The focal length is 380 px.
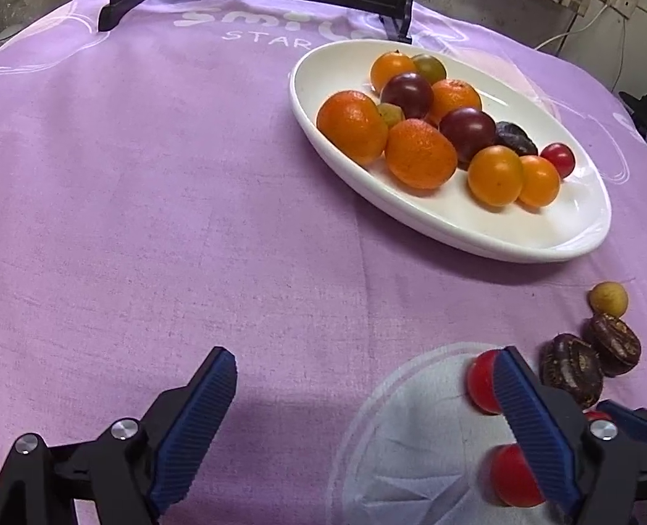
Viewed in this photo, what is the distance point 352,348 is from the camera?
0.536 feet

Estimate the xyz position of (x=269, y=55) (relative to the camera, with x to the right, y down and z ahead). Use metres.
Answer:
(-0.052, -0.182, 0.297)

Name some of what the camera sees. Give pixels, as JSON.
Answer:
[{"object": "white oval plate", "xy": [555, 243]}]

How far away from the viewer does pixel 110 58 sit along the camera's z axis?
26.2 centimetres

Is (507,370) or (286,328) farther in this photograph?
(286,328)

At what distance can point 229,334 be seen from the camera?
0.158 meters

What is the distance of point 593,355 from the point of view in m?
0.160

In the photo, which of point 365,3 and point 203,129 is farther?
point 365,3

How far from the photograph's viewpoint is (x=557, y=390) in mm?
82

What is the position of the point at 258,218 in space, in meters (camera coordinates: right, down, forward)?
(-0.034, -0.023, 0.196)

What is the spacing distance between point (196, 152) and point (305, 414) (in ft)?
0.533

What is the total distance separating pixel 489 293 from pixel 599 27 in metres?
1.250

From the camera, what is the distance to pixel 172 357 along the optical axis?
0.146m

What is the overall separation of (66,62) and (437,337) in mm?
369

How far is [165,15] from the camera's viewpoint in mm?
342

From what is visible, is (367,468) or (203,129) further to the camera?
(203,129)

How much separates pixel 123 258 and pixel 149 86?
0.522 ft

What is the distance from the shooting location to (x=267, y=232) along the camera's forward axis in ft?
0.628
